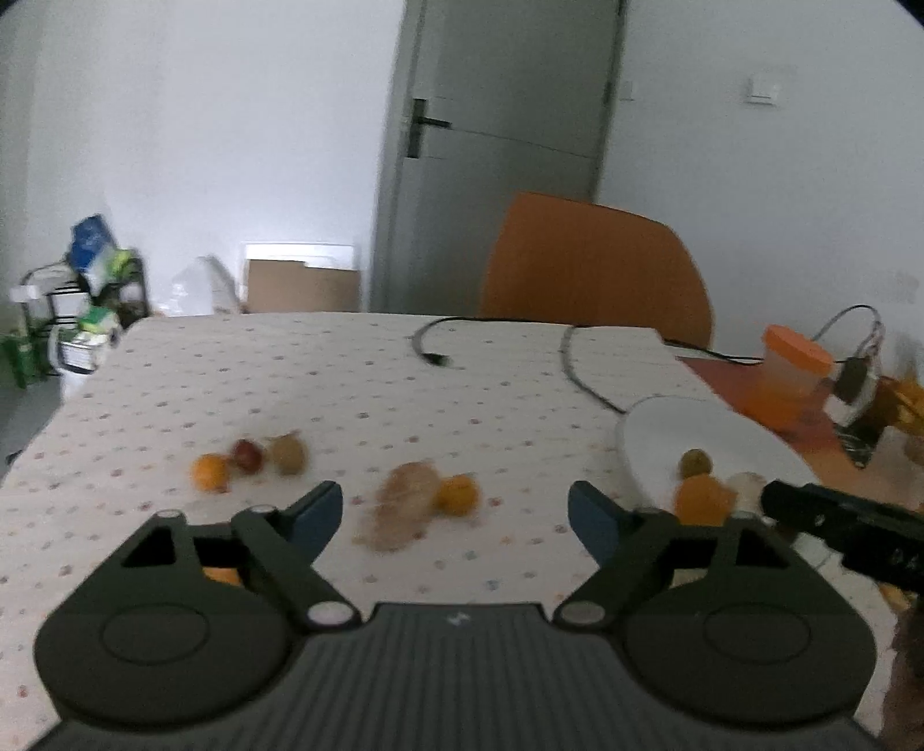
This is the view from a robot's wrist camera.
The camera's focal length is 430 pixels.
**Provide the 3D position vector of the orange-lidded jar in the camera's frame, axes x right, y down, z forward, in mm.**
(387, -23, 387)

